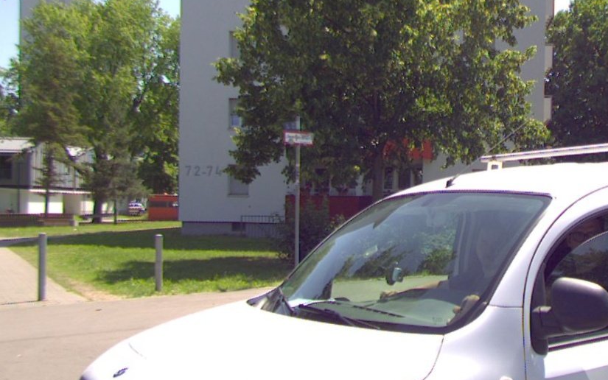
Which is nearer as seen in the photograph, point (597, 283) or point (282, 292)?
point (597, 283)

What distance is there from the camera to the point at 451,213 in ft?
11.0

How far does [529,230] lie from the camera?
2.83m

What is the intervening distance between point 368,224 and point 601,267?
4.02 ft

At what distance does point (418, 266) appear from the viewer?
3.27 metres

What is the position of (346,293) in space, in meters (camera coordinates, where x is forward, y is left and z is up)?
(3.84, -0.23, -0.52)

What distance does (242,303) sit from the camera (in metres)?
3.66

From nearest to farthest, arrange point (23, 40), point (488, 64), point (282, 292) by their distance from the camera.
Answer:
point (282, 292) → point (488, 64) → point (23, 40)

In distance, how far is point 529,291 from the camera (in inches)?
150

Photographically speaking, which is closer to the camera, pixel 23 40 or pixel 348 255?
pixel 348 255

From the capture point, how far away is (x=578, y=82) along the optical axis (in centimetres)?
6807

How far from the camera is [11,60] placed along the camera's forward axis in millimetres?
62410

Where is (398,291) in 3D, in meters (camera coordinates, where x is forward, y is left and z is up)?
(4.08, -0.54, -0.55)

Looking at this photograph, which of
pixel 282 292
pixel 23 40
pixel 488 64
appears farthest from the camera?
pixel 23 40

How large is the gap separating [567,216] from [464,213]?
0.60 m

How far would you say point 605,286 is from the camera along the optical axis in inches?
124

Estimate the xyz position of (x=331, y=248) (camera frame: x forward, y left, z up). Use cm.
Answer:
(400, -16, -30)

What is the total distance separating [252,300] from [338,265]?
19.0 inches

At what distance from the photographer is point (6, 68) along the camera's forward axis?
6228 cm

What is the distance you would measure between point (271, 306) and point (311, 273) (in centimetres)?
25

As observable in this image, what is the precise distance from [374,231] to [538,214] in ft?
3.87

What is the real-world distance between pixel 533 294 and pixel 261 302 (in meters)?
1.45
